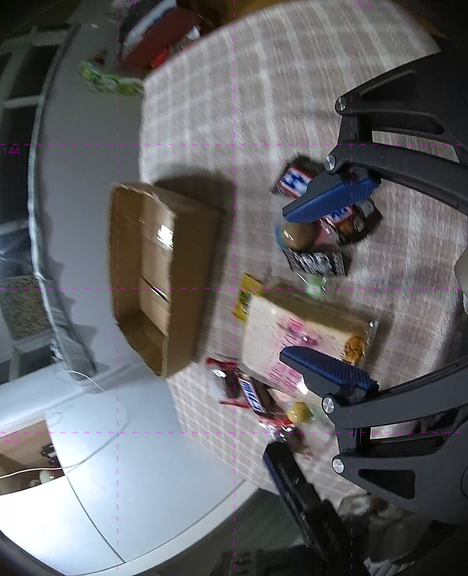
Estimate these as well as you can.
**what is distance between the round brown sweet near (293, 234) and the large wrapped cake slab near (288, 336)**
about 8.0 cm

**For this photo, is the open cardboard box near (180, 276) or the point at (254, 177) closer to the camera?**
the point at (254, 177)

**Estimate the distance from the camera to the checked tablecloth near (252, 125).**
about 16.9 cm

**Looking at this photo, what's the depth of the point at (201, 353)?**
about 32.5 cm

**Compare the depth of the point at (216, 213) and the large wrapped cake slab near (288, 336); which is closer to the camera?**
the large wrapped cake slab near (288, 336)

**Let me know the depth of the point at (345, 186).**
about 6.7 cm

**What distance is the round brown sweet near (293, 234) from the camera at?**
about 16.0 cm

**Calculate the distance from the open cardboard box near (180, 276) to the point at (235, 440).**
about 32.7 cm

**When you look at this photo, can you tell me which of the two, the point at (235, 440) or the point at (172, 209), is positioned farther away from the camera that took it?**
the point at (235, 440)

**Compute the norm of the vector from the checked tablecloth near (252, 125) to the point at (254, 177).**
about 5.4 cm

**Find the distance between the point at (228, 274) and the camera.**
about 24.4 cm

